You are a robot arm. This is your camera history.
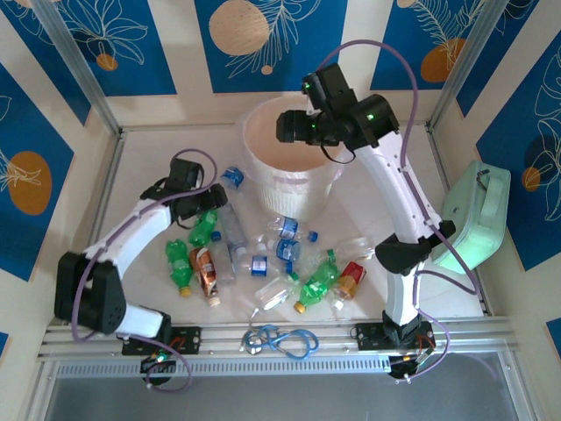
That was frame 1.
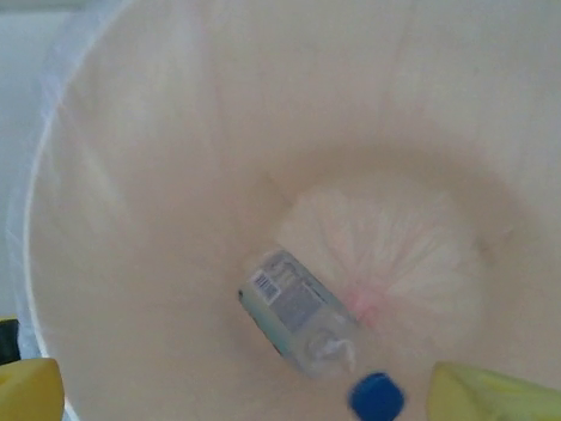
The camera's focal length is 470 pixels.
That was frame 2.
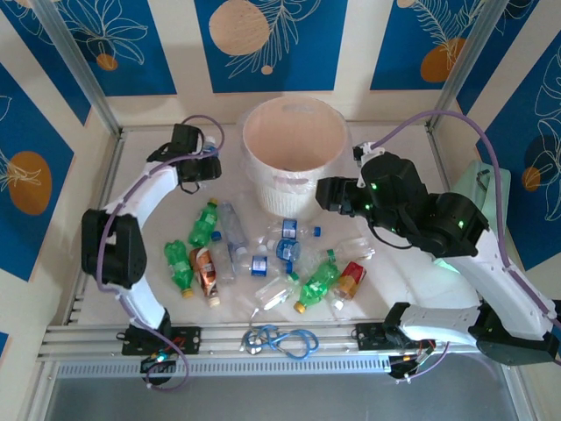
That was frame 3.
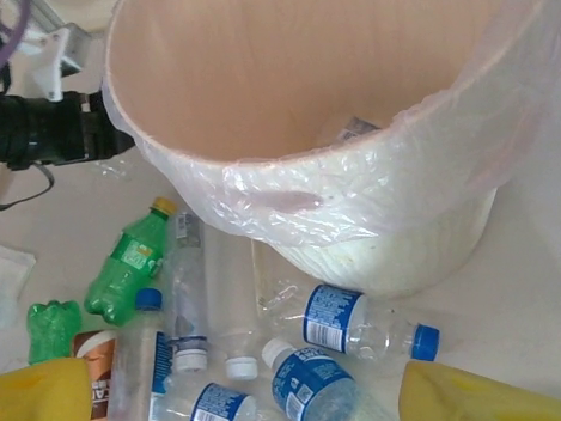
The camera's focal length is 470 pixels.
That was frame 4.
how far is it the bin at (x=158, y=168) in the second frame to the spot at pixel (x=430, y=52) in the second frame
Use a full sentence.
Measured point to point, the bin at (x=158, y=168) in the second frame and the spot at pixel (x=430, y=52) in the second frame are 171 millimetres apart.
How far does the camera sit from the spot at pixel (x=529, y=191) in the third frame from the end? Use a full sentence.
The image puts the spot at pixel (x=529, y=191) in the third frame from the end at a depth of 318 millimetres.
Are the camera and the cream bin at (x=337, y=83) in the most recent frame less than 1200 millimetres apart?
yes
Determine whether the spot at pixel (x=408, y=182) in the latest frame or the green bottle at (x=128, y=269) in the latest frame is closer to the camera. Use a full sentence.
In the depth comparison of the spot at pixel (x=408, y=182) in the latest frame and the green bottle at (x=128, y=269) in the latest frame, the closer one is the spot at pixel (x=408, y=182) in the latest frame.
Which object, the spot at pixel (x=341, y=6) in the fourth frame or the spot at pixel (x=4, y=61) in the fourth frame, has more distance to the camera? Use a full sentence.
Of the spot at pixel (x=341, y=6) in the fourth frame and the spot at pixel (x=4, y=61) in the fourth frame, the one with the larger depth is the spot at pixel (x=341, y=6) in the fourth frame.
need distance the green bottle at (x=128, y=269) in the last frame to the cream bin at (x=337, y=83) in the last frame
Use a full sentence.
The direct distance between the green bottle at (x=128, y=269) in the last frame and the cream bin at (x=337, y=83) in the last frame works out to 308 millimetres.
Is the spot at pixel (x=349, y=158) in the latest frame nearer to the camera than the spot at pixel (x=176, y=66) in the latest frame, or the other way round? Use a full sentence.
Looking at the spot at pixel (x=176, y=66) in the latest frame and the spot at pixel (x=349, y=158) in the latest frame, the camera sits closer to the spot at pixel (x=349, y=158) in the latest frame.
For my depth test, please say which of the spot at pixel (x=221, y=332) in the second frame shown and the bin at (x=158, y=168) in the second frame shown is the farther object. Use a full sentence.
Between the spot at pixel (x=221, y=332) in the second frame shown and the bin at (x=158, y=168) in the second frame shown, the one lying at greater depth is the spot at pixel (x=221, y=332) in the second frame shown.
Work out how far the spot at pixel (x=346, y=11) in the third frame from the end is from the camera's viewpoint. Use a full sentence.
Seen from the camera, the spot at pixel (x=346, y=11) in the third frame from the end lies at a depth of 259 millimetres.
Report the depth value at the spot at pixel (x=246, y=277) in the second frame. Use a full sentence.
The spot at pixel (x=246, y=277) in the second frame sits 401 millimetres from the camera.
